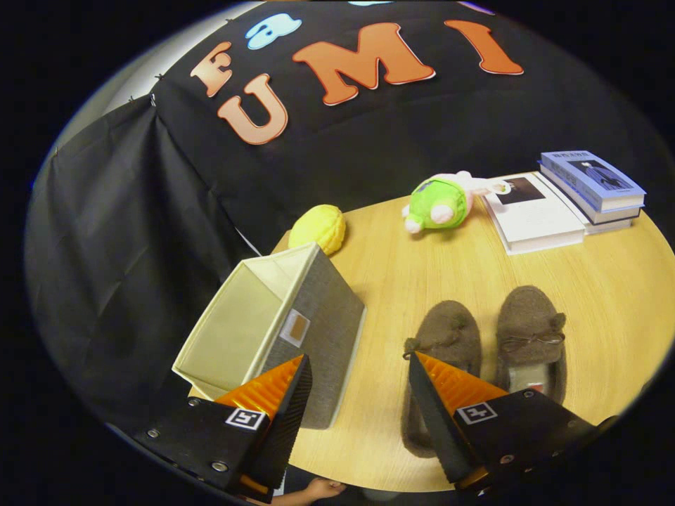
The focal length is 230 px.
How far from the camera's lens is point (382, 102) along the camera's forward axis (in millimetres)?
531

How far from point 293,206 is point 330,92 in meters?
0.546

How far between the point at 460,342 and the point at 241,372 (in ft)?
1.142

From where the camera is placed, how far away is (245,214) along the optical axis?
1035mm

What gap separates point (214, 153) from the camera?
830 mm

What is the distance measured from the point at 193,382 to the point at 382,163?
0.784m

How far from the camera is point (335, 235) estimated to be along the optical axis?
0.565 meters

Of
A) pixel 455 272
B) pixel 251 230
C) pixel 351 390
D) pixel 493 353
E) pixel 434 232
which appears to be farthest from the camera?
pixel 251 230

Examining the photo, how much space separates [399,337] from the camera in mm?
313

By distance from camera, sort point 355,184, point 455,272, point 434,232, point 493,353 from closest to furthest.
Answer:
1. point 493,353
2. point 455,272
3. point 434,232
4. point 355,184

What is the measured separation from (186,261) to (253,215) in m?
0.396

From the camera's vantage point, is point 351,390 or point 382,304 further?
point 382,304

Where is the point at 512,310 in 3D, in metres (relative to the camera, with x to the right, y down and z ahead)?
(0.200, 0.075, 0.201)

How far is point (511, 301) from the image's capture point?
0.700 feet

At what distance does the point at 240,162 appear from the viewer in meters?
0.841

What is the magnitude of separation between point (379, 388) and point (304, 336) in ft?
0.449

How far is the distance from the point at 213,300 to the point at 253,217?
767 millimetres

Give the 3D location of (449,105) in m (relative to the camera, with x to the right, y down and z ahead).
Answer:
(0.303, -0.493, 0.466)

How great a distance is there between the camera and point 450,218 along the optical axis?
0.368 meters

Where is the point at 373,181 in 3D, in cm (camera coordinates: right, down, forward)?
(11.9, -28.0, 74.4)

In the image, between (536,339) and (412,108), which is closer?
(536,339)

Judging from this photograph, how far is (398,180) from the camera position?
2.332 feet

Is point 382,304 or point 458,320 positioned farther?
point 382,304
